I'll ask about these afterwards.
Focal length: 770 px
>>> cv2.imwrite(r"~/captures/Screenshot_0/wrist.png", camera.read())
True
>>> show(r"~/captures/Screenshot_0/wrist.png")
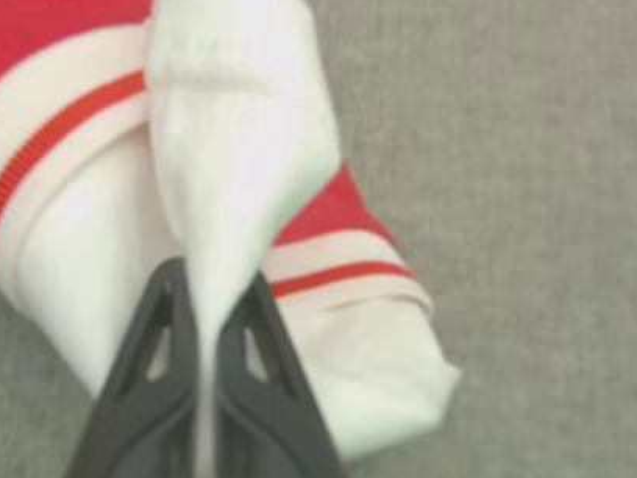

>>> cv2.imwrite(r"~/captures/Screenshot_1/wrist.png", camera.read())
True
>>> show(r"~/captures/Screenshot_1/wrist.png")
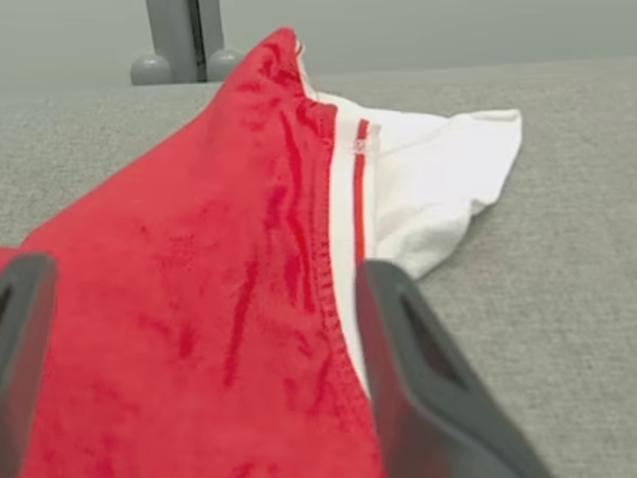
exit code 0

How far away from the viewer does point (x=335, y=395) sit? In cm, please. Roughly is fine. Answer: 21 cm
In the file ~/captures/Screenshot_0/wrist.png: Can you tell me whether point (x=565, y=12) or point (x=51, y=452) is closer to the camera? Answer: point (x=51, y=452)
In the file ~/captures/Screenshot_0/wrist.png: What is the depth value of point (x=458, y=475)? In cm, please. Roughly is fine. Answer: 15 cm
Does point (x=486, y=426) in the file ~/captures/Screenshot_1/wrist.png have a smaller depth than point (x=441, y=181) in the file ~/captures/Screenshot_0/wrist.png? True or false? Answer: true
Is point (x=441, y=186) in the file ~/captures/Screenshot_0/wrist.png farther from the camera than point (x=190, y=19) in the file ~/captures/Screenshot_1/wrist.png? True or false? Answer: false
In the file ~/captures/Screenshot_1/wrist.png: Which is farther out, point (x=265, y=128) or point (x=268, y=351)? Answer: point (x=265, y=128)
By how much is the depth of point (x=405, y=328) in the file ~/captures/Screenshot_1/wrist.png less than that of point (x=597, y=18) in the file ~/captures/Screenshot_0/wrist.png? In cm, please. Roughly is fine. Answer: 13 cm
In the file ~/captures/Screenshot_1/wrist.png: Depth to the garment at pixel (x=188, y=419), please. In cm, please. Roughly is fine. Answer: 20 cm
